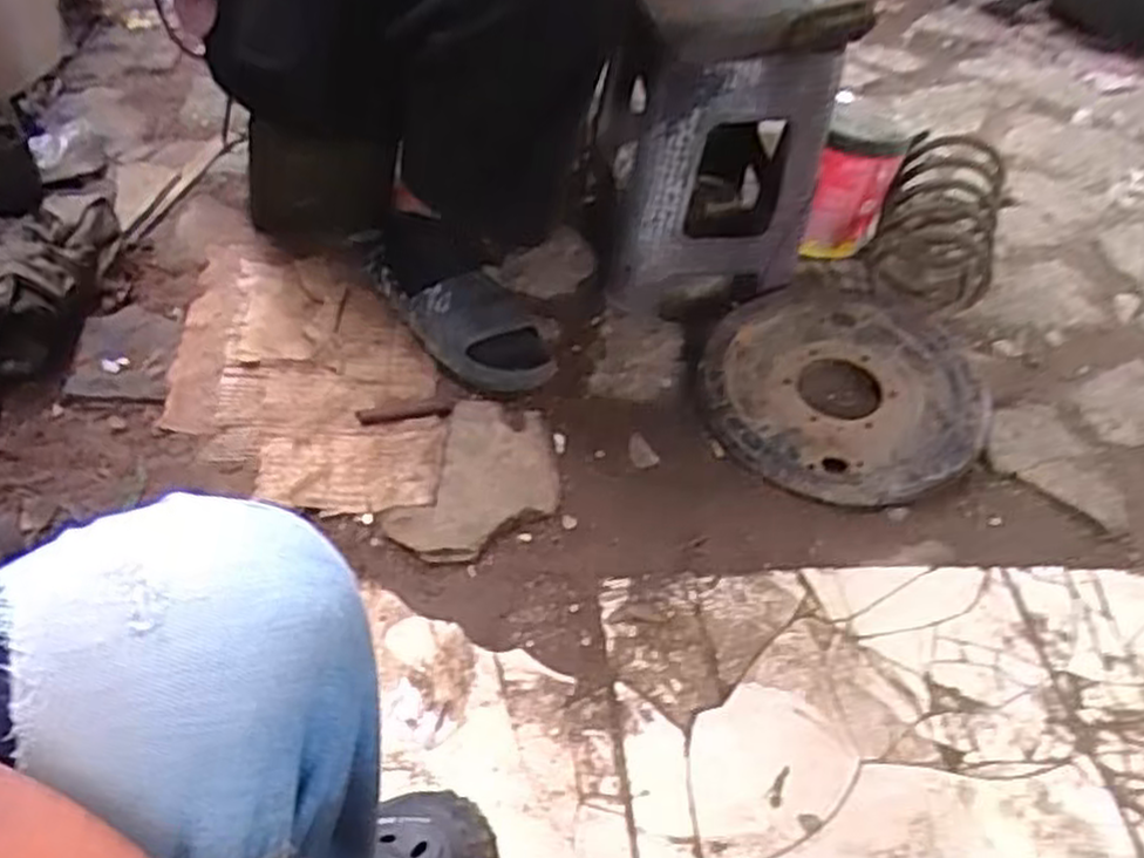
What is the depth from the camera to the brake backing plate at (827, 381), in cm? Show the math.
Opposite edges: (697, 394), (989, 396)
Actual span across the line of sight ≈ 33.0 cm
Apparent span = √((989 - 697)² + (396 - 394)²) = 292 px
Focal length ≈ 910 px
Depth = focal length · actual span / apparent span = 910 · 33.0 / 292 = 102.8 cm
